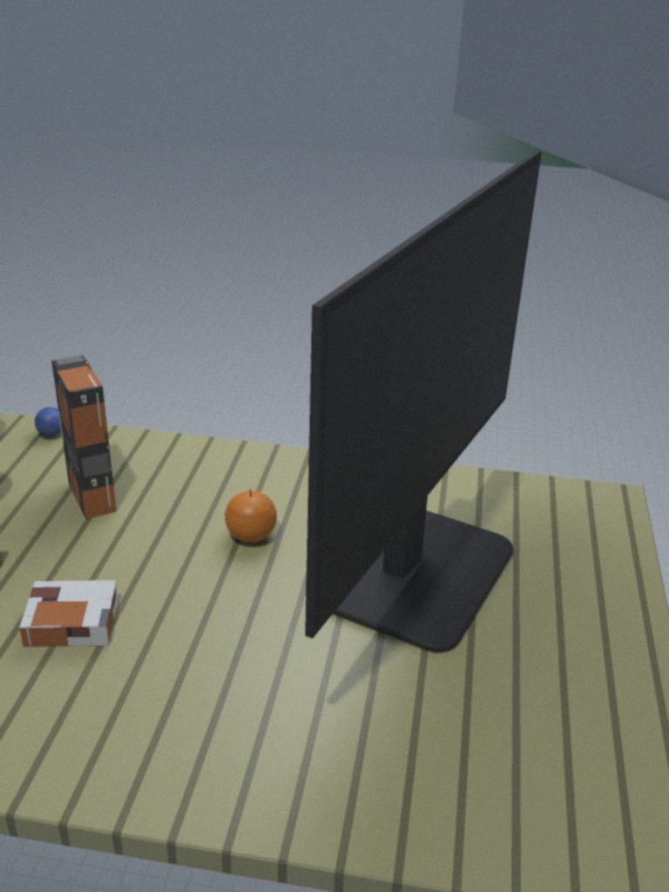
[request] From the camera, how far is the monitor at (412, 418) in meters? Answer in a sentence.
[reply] The camera is 0.90 m from the monitor at (412, 418).
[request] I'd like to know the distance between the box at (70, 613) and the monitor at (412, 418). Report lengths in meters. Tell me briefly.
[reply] Estimated: 0.40 m.
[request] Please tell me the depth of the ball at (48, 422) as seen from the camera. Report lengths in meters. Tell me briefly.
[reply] Roughly 1.28 m from the viewpoint.
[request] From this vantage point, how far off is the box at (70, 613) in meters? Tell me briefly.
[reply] Close to 0.96 m.
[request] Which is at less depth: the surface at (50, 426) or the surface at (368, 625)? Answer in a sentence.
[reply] The surface at (368, 625) sits closer.
